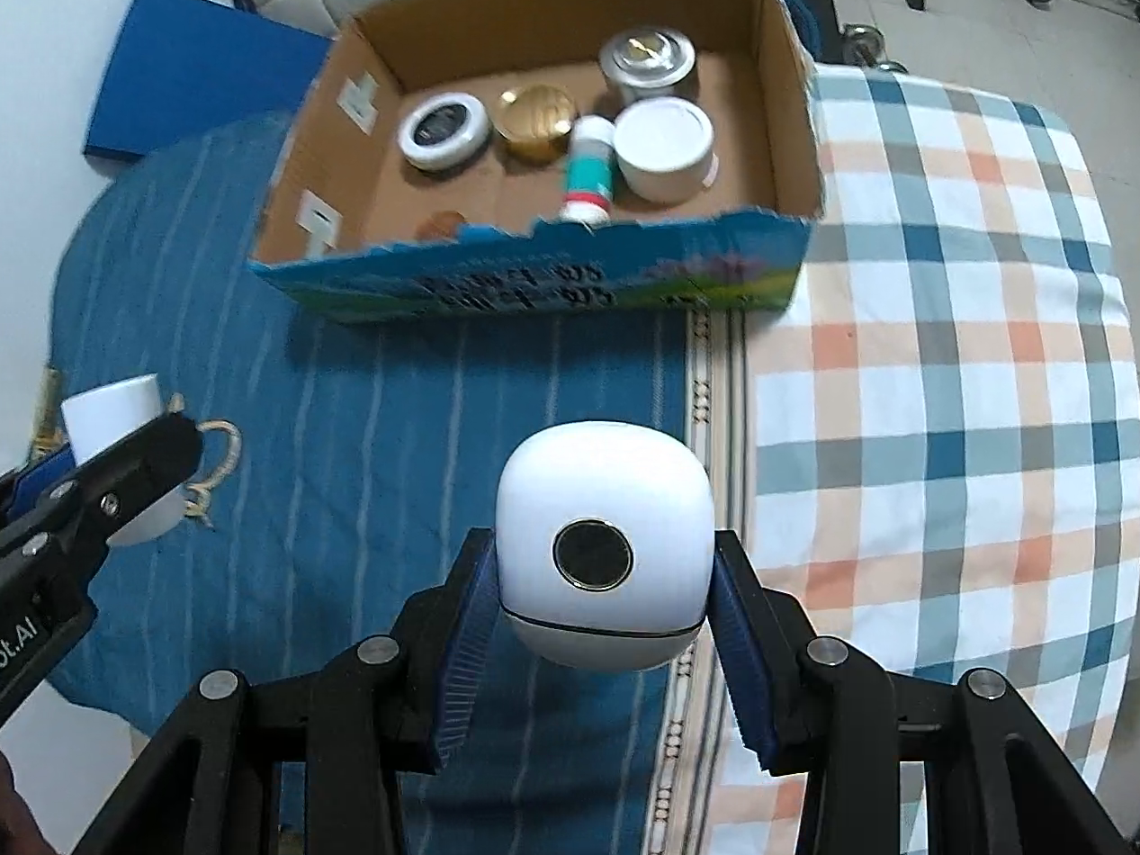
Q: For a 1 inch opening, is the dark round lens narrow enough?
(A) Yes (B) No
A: (A) Yes
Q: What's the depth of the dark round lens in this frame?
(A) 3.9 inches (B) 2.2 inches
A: (A) 3.9 inches
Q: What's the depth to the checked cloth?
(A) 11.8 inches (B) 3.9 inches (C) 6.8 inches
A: (A) 11.8 inches
